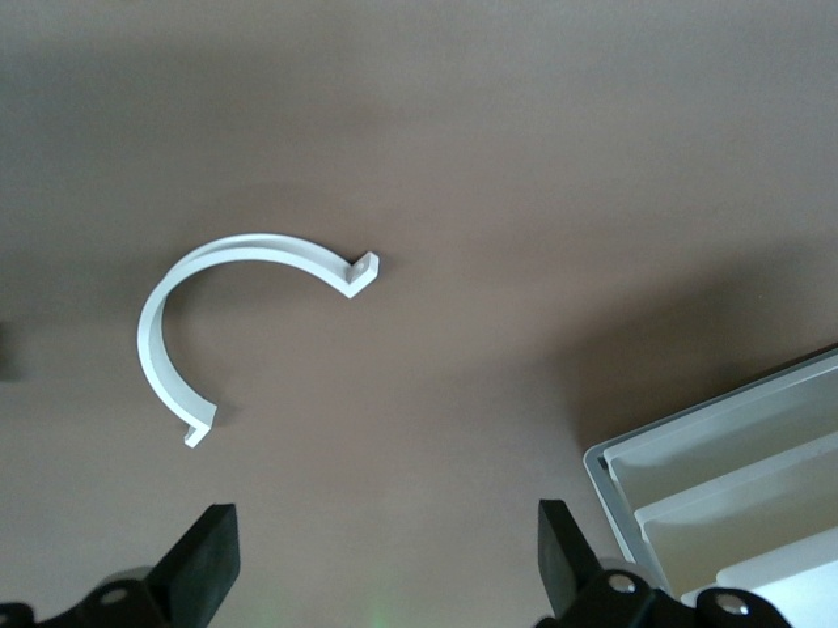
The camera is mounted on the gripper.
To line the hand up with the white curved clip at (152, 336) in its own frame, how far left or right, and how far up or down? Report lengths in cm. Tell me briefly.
You'd move 16.8 centimeters to the left and 3.6 centimeters up.
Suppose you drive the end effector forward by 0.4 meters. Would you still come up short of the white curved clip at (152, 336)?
No.
